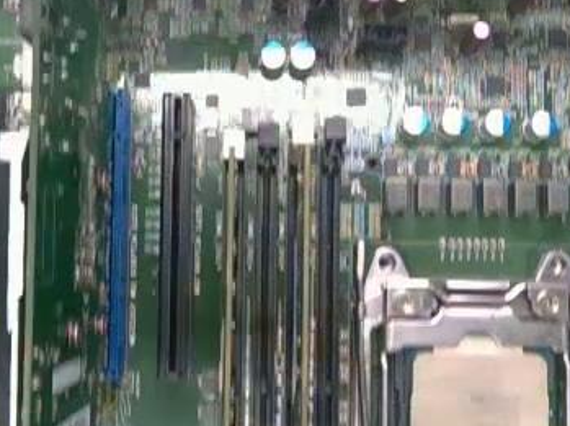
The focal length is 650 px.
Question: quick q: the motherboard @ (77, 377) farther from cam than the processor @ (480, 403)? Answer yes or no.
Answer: No

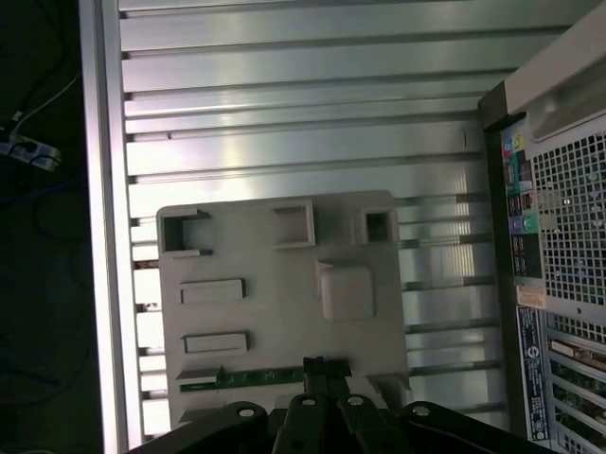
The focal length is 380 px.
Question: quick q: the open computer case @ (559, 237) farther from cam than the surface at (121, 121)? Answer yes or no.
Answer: No

